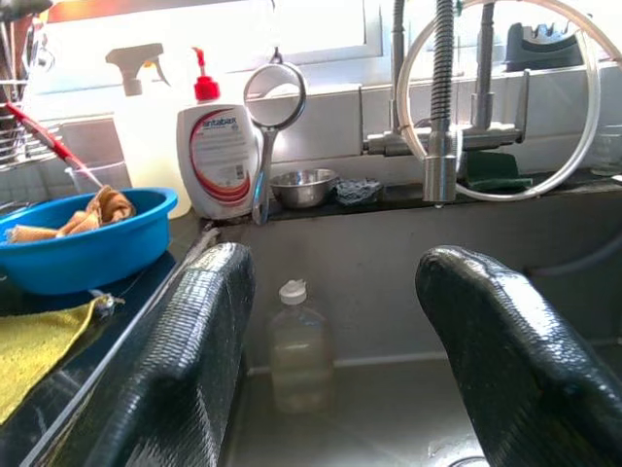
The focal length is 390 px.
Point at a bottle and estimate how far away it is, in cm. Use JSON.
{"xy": [298, 335], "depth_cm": 45.9}
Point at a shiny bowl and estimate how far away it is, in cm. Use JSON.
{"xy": [301, 189], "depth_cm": 46.9}
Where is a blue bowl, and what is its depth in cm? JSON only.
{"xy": [89, 260], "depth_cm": 31.3}
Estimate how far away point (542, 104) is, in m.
0.488
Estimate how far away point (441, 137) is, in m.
0.284
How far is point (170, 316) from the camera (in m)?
0.062
